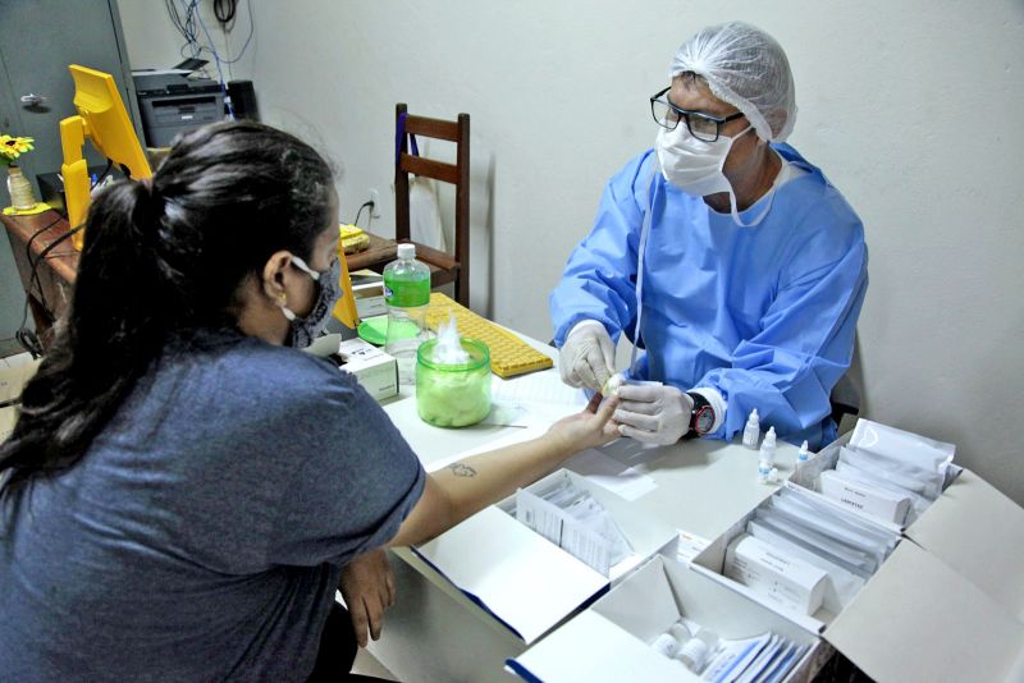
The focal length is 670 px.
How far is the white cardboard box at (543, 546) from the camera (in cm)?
83.7
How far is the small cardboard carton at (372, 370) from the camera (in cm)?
129.8
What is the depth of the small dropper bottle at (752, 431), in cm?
119.9
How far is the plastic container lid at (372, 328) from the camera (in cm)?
150.7
